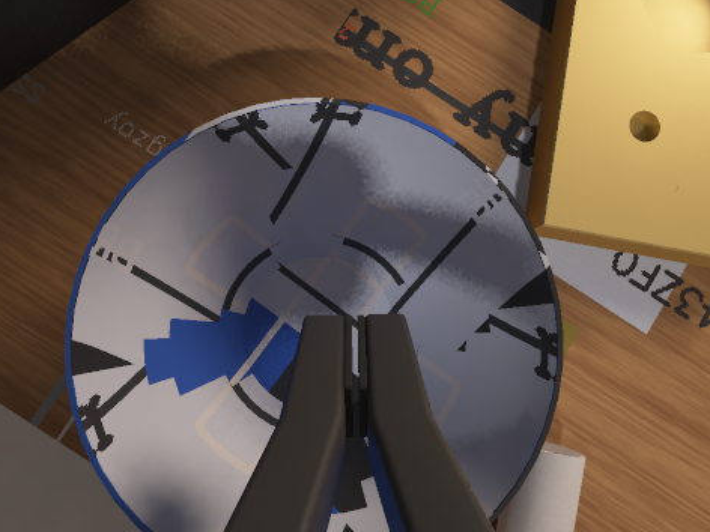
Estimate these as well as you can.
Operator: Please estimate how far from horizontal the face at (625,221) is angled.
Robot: About 0°
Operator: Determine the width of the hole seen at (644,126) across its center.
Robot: About 0.9 cm
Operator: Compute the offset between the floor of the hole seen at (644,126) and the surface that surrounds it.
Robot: About 0.6 cm
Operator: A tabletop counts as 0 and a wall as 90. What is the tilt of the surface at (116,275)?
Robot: About 60°
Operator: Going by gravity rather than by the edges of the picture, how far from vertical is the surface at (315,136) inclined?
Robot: About 30°
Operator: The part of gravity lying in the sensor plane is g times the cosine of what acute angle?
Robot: About 84°
